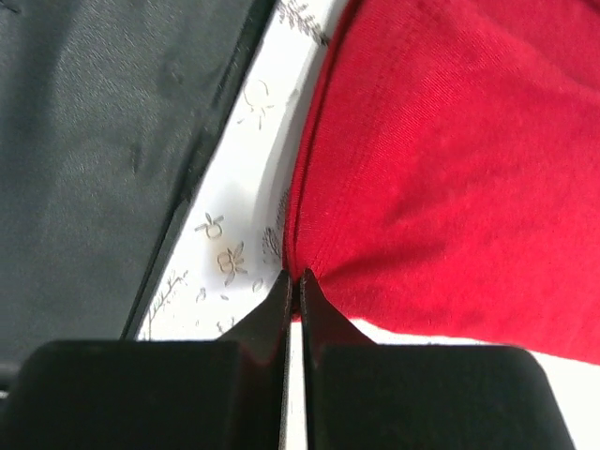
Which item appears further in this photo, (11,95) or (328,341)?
(11,95)

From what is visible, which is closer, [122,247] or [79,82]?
[79,82]

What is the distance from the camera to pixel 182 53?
0.111 metres

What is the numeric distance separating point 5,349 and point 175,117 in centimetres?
11.2

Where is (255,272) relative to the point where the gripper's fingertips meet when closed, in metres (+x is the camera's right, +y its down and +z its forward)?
(-0.017, -0.002, 0.001)

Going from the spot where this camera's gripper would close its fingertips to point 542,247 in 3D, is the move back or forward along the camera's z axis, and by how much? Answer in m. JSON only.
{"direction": "forward", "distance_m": 0.029}

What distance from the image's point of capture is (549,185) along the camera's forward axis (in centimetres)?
16.4

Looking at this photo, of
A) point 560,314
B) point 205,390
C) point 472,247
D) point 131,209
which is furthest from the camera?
point 560,314

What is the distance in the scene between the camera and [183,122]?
120mm

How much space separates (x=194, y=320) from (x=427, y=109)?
0.409ft

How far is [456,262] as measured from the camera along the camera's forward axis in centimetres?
16.5

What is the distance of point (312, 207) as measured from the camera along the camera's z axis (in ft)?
0.453

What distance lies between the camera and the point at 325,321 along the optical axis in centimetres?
9.2

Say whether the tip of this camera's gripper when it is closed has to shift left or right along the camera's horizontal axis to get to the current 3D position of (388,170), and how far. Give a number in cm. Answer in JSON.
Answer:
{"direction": "right", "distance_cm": 3.5}

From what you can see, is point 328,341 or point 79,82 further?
point 79,82

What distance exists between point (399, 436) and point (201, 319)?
0.137 metres

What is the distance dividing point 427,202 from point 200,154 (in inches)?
3.57

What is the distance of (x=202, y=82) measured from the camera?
11.6 centimetres

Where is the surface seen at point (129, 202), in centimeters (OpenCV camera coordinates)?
(-5.9, -0.9, 12.7)

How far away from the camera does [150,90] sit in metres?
0.113

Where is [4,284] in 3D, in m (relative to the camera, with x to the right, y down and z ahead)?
(-0.105, 0.020, 0.129)

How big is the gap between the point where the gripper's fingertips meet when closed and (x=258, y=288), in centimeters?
1.8

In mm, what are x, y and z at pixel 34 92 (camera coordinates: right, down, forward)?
(-78, -40, 107)

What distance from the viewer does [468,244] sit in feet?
0.536

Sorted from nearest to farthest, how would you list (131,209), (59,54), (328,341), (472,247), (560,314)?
(328,341), (59,54), (131,209), (472,247), (560,314)

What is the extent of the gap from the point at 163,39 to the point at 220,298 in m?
0.096

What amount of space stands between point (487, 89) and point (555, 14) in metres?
0.034
